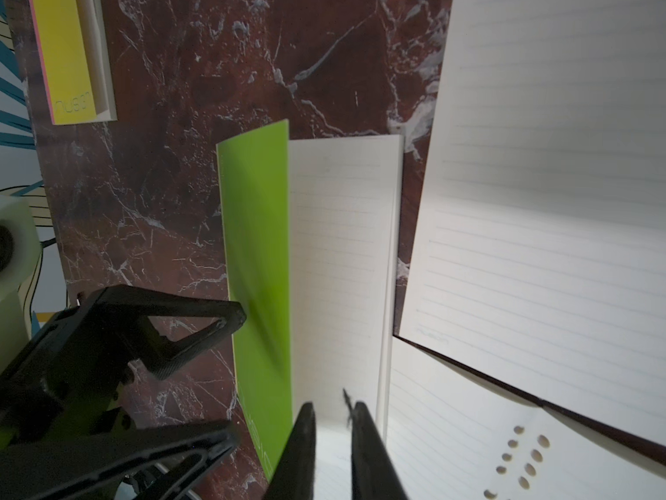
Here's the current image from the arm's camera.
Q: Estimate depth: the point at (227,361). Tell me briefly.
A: The camera is 0.290 m from the point at (227,361).
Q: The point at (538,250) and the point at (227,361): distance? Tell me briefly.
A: Close to 0.273 m.
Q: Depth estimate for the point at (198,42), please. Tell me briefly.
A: It's about 0.227 m away.
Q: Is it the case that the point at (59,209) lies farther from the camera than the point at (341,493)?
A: yes
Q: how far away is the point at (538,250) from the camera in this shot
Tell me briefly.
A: Roughly 0.139 m.
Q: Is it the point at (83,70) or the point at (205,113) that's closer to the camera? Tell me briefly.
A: It looks like the point at (205,113) is nearer.
